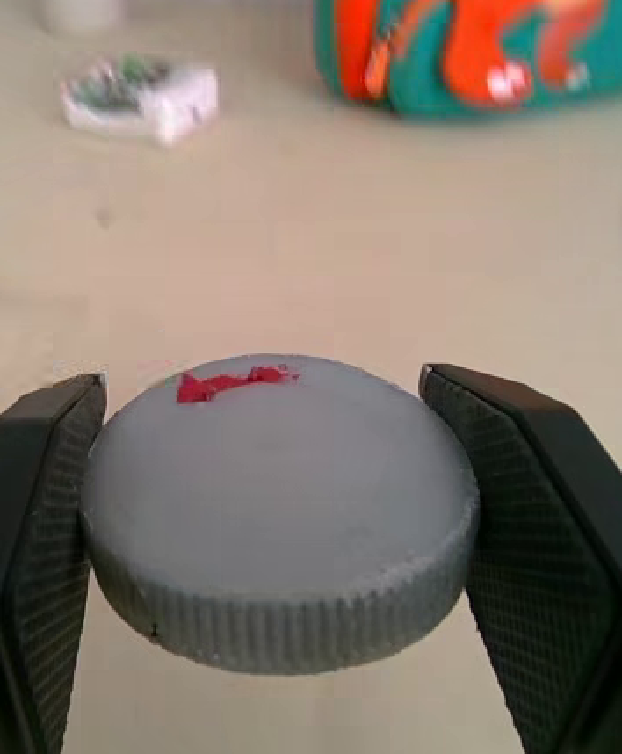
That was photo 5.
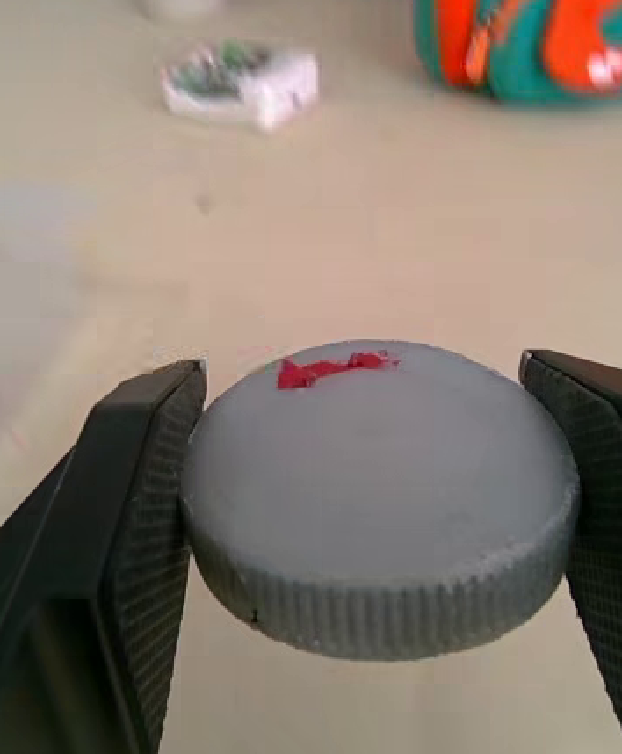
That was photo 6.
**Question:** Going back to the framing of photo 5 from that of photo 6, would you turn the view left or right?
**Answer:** right

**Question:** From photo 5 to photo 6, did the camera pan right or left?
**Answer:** left

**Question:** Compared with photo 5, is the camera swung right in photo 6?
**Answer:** no

